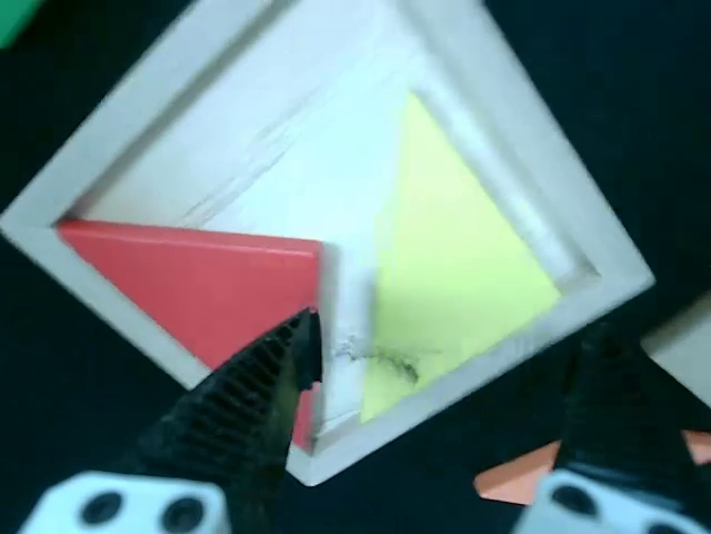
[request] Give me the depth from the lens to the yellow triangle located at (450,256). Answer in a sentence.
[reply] The range from the camera to the yellow triangle located at (450,256) is 14.3 cm.
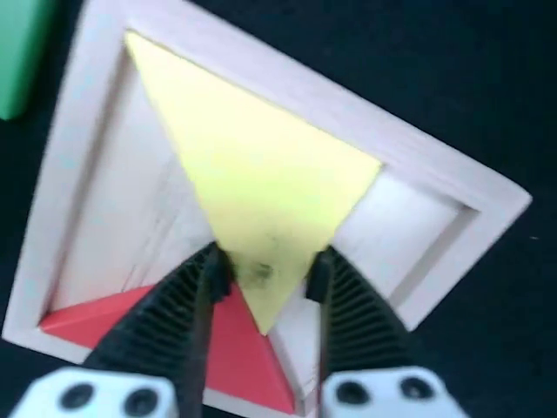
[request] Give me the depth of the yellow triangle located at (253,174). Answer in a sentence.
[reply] The range from the camera to the yellow triangle located at (253,174) is 12.1 cm.
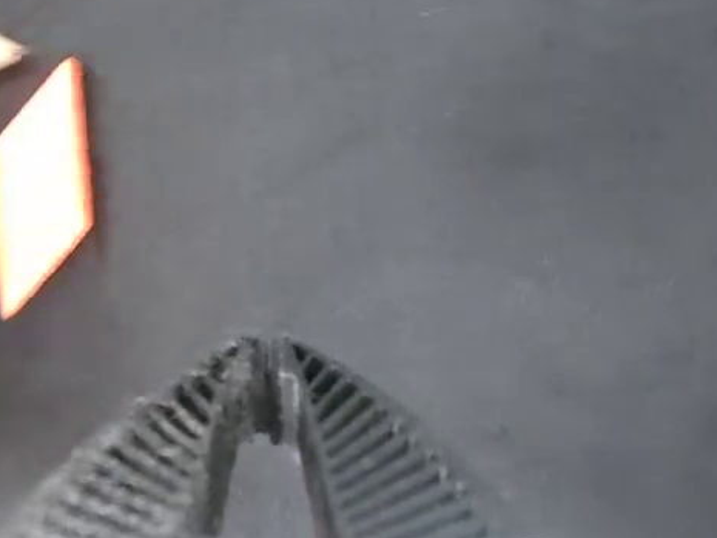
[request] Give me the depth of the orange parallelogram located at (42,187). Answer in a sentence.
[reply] The range from the camera to the orange parallelogram located at (42,187) is 19.4 cm.
